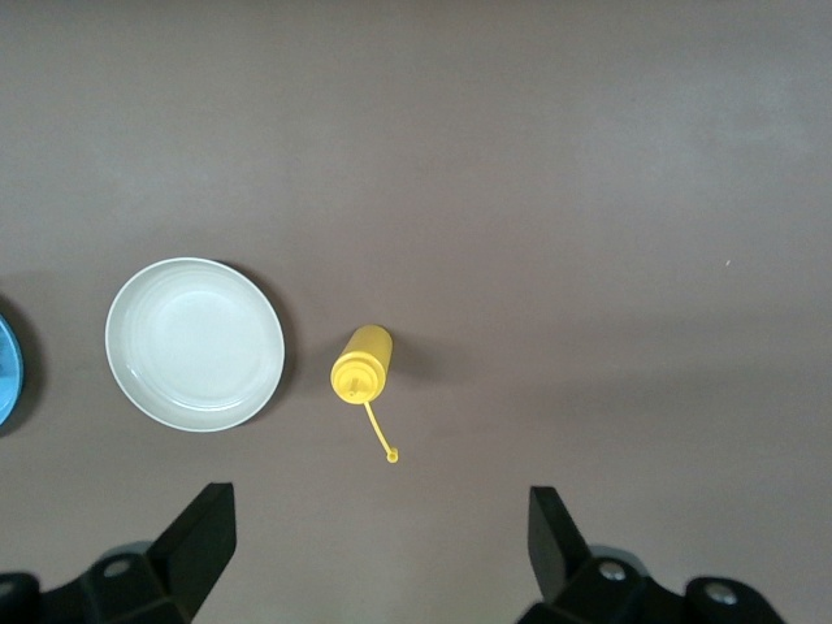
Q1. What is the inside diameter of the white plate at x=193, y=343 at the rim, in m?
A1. 0.185

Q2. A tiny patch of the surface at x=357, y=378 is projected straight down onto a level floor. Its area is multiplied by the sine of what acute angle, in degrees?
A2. 78

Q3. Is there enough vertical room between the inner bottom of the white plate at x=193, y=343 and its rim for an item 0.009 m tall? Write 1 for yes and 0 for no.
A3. 1

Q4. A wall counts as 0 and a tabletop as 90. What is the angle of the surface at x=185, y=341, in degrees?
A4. 88

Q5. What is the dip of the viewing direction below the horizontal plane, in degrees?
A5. 80

